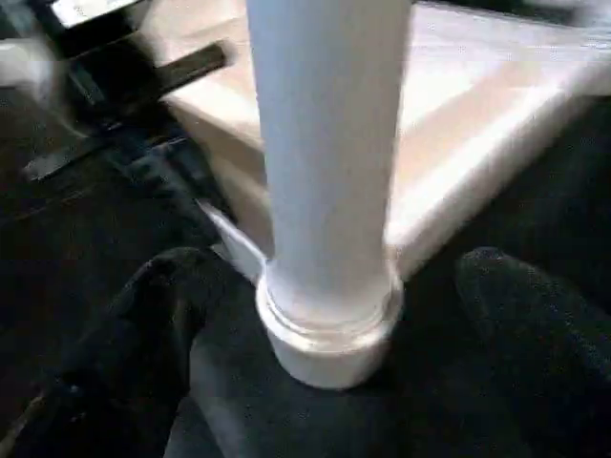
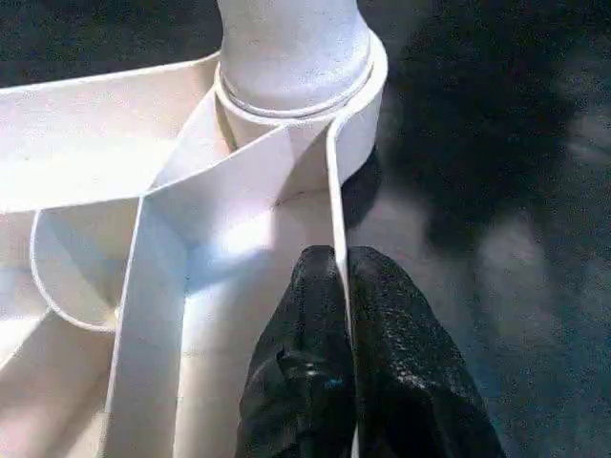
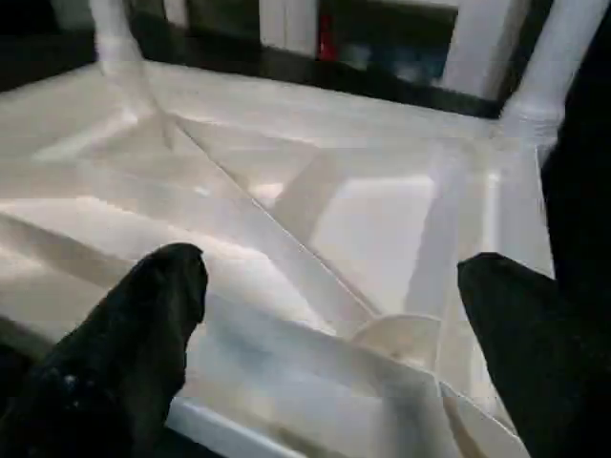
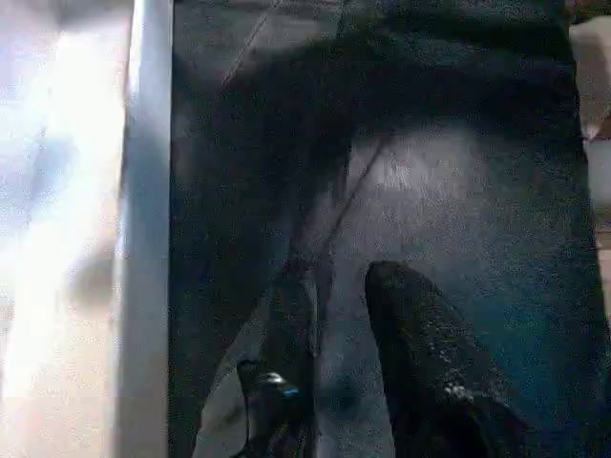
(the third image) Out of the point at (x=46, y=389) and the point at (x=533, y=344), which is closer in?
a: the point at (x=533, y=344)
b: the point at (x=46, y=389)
b
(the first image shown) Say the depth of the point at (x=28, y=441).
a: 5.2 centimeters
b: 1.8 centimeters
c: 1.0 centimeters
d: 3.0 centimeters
a
